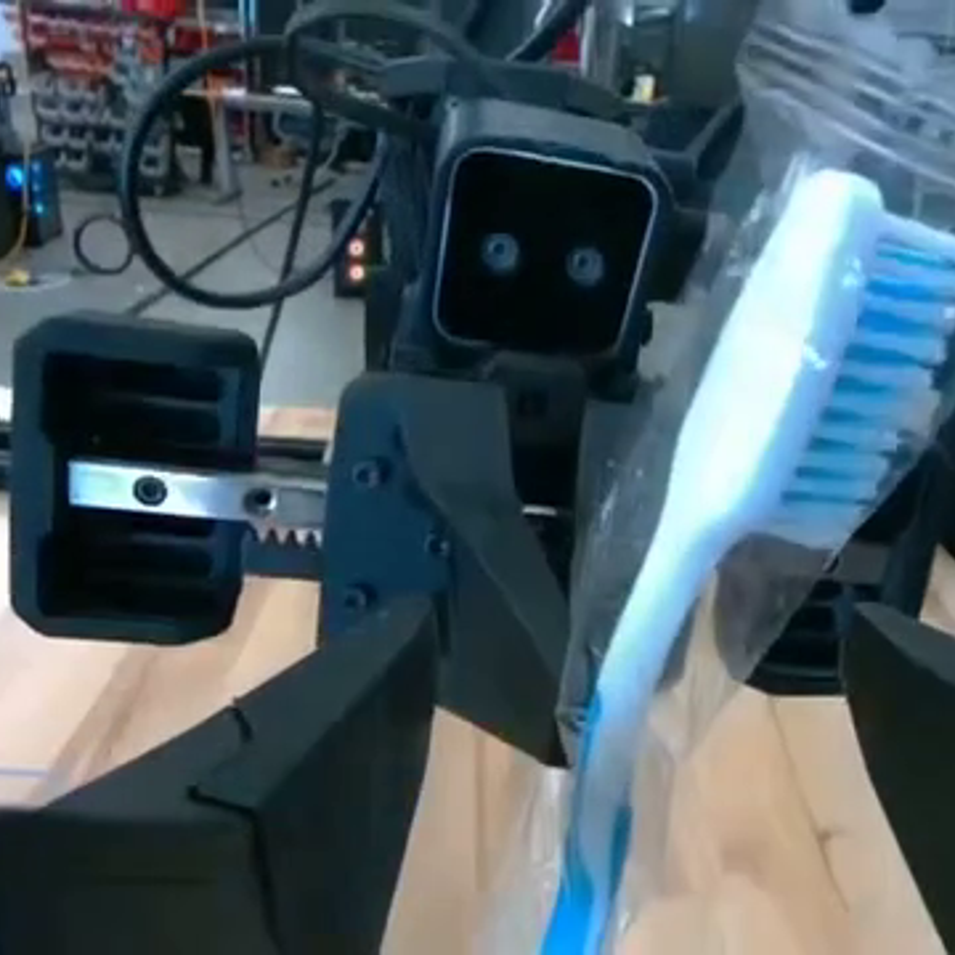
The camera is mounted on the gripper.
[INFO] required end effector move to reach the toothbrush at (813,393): right: 14 mm, then up: 35 mm, then back: 14 mm
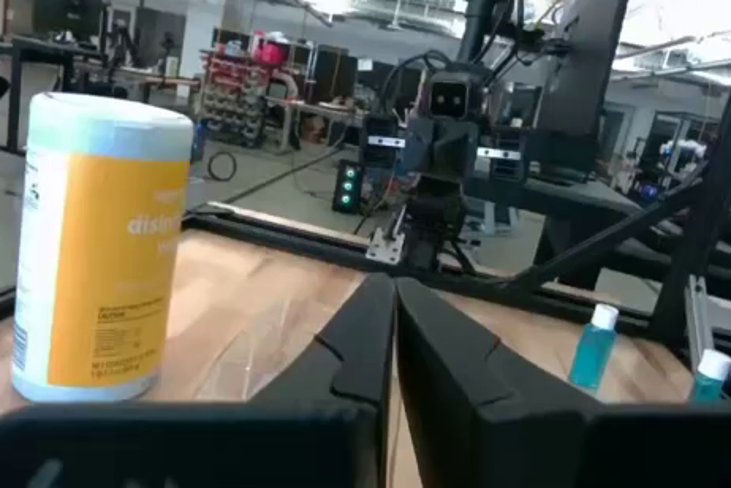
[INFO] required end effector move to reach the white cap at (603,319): right: 216 mm, then down: 190 mm, then forward: 294 mm
